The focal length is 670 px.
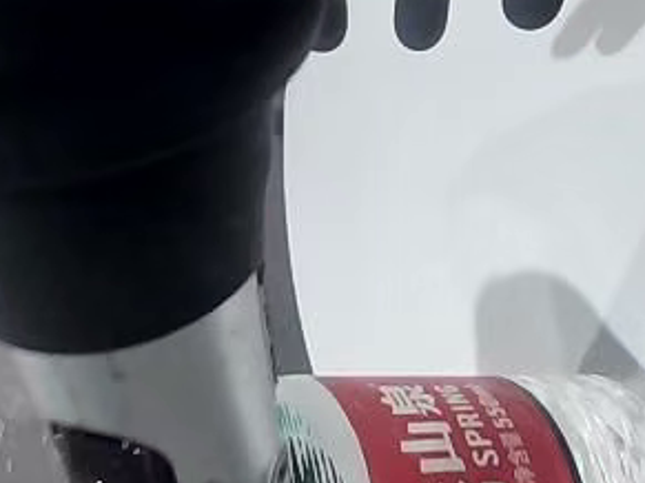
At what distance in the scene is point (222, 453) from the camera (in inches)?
2.55

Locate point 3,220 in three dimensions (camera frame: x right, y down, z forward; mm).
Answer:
(-24, -2, 51)

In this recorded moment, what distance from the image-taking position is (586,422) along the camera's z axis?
14.9cm

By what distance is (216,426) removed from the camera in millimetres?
63

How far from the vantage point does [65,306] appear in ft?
0.180

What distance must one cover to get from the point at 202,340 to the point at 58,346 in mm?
12

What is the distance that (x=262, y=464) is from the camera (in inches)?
2.68

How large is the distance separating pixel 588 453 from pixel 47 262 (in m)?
0.126

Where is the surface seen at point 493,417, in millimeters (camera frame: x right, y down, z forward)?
(36, 36, 145)

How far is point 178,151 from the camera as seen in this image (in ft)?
0.166

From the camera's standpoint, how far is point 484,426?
0.468ft

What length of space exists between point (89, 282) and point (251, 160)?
0.016 m

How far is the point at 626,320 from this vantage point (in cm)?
16.2

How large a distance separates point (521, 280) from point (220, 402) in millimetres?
155

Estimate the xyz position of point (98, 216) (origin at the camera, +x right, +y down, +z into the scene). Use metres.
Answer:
(-0.017, -0.002, 0.051)

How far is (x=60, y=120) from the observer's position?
0.046 meters
